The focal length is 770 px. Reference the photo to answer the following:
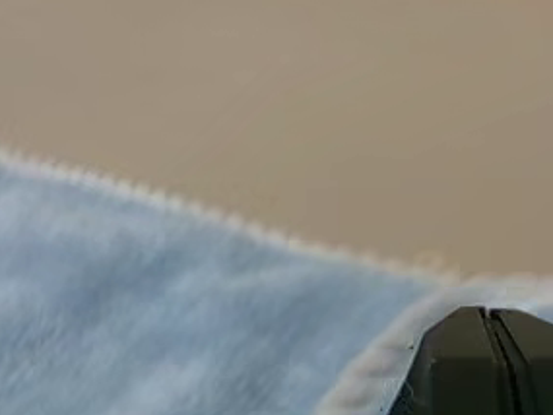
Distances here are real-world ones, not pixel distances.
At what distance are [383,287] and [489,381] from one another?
0.06 metres

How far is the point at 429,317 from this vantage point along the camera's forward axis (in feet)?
0.36

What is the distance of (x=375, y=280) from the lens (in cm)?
13.6

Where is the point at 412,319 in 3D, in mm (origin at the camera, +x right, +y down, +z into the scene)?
(20, 17, 113)

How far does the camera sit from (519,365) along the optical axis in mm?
73

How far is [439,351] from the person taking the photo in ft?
0.25

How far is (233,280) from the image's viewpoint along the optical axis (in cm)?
14.7

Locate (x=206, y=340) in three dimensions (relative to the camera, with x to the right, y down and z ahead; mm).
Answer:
(-12, 23, 134)

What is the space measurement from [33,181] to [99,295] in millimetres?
61

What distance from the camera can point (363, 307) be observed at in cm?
12.9

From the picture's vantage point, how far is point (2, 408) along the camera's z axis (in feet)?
0.44

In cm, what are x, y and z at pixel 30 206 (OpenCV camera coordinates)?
(-5.6, 0.0, 19.0)

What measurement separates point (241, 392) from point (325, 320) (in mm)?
19

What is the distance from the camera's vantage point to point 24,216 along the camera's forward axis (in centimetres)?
18.6

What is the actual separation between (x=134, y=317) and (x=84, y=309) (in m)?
0.01

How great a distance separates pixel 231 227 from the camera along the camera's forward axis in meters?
0.17

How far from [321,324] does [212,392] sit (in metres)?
0.02
